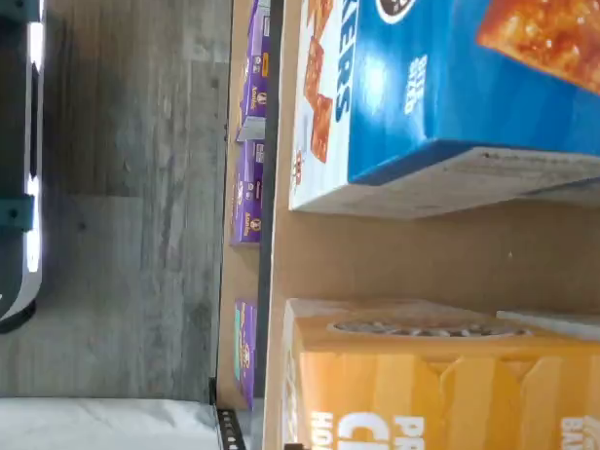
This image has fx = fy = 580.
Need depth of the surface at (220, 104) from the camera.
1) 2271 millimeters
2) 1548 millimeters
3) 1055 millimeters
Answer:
3
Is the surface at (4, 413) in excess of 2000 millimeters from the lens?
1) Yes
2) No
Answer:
2
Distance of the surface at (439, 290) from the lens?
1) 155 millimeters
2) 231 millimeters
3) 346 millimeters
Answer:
3
